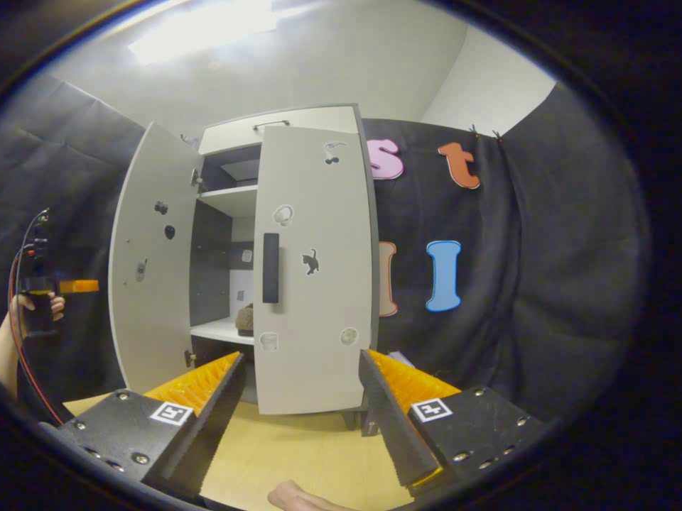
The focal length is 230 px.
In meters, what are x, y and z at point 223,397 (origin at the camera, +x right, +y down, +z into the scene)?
(-0.056, 0.083, 0.084)

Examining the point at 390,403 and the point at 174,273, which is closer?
the point at 390,403

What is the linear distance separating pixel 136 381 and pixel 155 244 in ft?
1.230

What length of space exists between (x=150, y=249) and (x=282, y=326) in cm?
36.4

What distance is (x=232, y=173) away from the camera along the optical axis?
755 millimetres

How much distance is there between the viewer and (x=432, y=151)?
0.916 metres

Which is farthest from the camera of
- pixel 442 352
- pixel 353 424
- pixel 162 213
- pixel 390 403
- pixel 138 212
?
pixel 442 352

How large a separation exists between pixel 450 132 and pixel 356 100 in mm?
1322

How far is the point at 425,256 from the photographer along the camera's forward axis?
88.2cm

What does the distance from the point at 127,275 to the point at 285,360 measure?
0.397 metres

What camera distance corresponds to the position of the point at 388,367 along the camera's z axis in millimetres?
123

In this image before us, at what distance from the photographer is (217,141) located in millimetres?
581

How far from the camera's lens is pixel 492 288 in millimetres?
862

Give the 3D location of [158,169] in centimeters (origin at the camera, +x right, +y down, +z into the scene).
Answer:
(-43.4, -25.1, 38.8)

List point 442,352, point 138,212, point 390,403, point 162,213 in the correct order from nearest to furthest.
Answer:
point 390,403
point 138,212
point 162,213
point 442,352

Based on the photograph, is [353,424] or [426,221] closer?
[353,424]

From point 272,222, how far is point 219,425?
1.386 feet

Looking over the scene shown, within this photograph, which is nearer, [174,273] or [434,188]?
[174,273]

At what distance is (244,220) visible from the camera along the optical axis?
84.0 cm

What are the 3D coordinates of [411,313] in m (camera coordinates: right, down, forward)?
(0.293, 0.260, 0.872)

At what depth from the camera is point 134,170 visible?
312 millimetres

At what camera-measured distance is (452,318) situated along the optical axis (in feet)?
2.841

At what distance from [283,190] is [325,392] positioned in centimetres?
52.4
